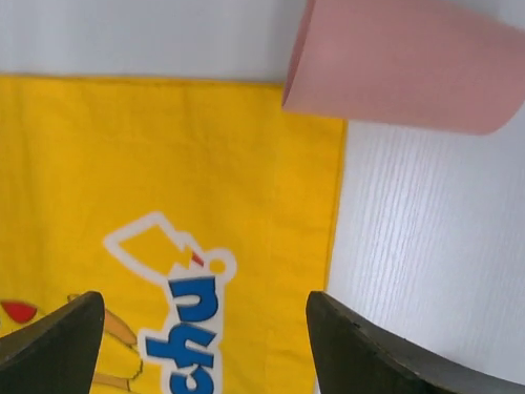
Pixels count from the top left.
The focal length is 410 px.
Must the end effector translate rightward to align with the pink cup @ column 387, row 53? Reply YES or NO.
YES
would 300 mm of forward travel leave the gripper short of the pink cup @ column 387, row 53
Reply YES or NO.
NO
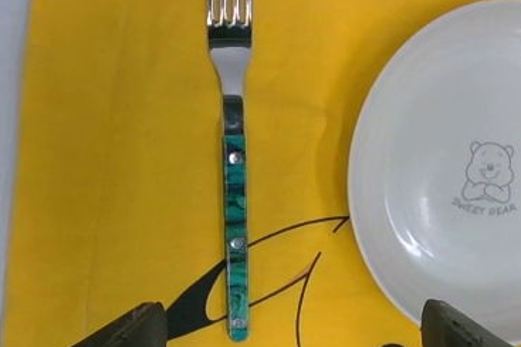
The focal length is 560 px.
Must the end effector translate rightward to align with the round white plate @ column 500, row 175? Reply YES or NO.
YES
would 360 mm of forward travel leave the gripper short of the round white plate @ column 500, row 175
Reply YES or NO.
NO
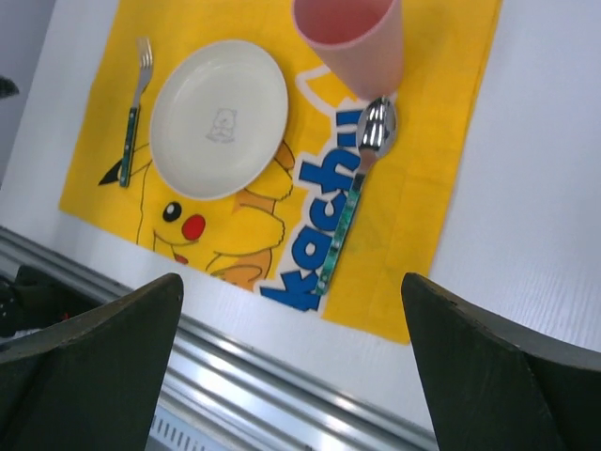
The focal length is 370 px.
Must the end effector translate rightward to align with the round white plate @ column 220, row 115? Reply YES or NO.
NO
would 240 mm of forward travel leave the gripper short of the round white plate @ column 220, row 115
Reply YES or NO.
YES
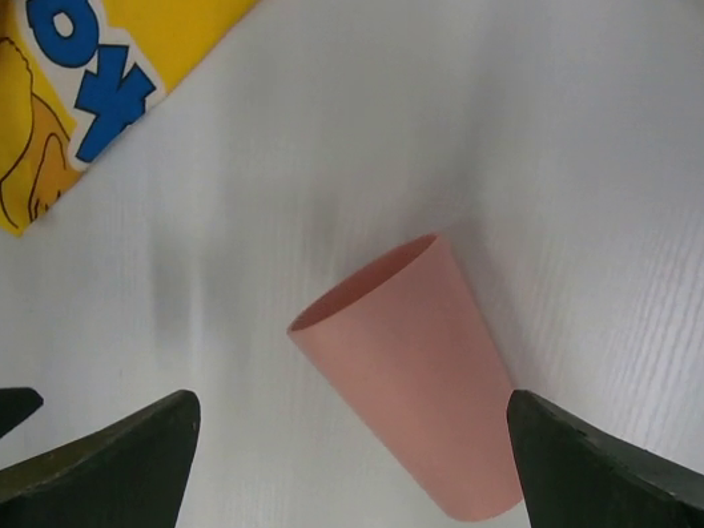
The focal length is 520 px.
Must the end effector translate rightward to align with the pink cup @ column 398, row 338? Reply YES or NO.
YES
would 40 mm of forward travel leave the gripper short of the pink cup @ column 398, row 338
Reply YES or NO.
YES
